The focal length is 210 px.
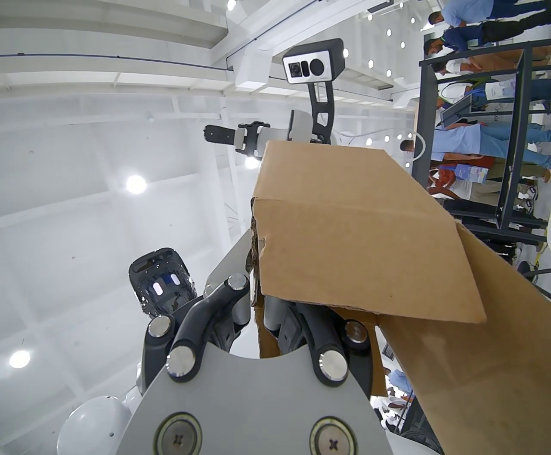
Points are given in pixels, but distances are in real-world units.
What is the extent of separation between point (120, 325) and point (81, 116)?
328.2 centimetres

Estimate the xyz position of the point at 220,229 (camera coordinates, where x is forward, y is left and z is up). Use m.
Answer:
(4.089, 0.826, -0.100)

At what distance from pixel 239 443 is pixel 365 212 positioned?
8.1cm

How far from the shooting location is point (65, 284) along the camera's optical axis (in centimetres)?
294.6

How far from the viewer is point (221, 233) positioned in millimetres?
4107

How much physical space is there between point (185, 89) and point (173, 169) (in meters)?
1.34

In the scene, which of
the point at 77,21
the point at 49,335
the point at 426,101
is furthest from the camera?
the point at 49,335

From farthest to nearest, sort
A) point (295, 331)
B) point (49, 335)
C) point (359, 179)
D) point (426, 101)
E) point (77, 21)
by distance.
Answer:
point (49, 335) > point (77, 21) > point (426, 101) > point (359, 179) > point (295, 331)

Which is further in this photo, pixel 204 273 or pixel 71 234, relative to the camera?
pixel 204 273

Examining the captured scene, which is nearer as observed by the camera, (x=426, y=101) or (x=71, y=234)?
(x=426, y=101)

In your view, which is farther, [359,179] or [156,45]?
[156,45]

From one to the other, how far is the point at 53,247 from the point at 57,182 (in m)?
0.90

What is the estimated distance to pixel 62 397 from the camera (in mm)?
3132

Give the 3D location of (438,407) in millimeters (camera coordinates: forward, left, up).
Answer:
(76, -73, -75)

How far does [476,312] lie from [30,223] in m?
4.00

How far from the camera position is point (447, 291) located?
6.7cm

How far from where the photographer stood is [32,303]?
2727 millimetres

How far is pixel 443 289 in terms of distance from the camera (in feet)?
0.22

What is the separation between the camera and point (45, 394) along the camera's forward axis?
2.98 m

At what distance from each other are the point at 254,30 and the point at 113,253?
3.99 m

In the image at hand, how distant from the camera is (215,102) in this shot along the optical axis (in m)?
3.72

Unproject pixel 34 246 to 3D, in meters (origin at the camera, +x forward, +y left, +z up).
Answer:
(2.673, 3.014, -0.288)

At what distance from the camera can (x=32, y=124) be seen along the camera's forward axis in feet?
8.12
